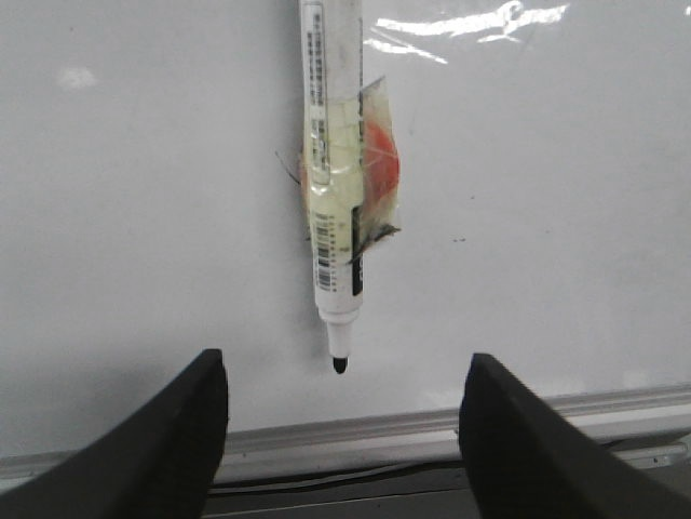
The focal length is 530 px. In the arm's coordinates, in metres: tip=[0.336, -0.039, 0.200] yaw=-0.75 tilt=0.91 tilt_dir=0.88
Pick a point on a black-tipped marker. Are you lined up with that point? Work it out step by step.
Black-tipped marker: pixel (339, 362)
Where the gripper would land, going straight down: (353, 466)
Error right in the picture ≈ -0.003 m
Error up in the picture ≈ 0.022 m
Picture right, in the arm's axes = (cos(yaw), sin(yaw)) = (cos(-0.75), sin(-0.75)) = (0.732, -0.682)
Picture up, in the arm's axes = (-sin(yaw), cos(yaw)) = (0.682, 0.732)
Move = error right * picture right + error up * picture up = -0.003 * (0.732, -0.682) + 0.022 * (0.682, 0.732) = (0.013, 0.018) m
Goal = tip + move = (0.336, -0.039) + (0.013, 0.018) = (0.349, -0.021) m
Length of the move = sqrt(0.013^2 + 0.018^2) = 0.022 m
Lined up (within 0.02 m)? 0.022 >= 0.02, so no
